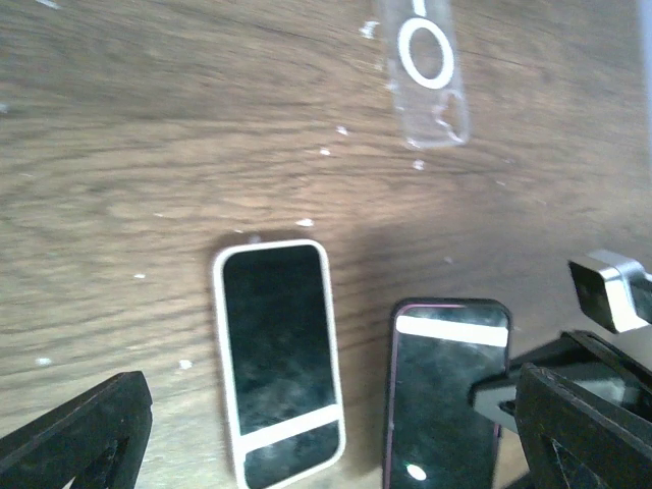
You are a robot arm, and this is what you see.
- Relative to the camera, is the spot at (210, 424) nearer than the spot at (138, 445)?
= no
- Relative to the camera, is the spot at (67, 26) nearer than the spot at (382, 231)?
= yes
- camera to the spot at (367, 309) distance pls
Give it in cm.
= 30.0
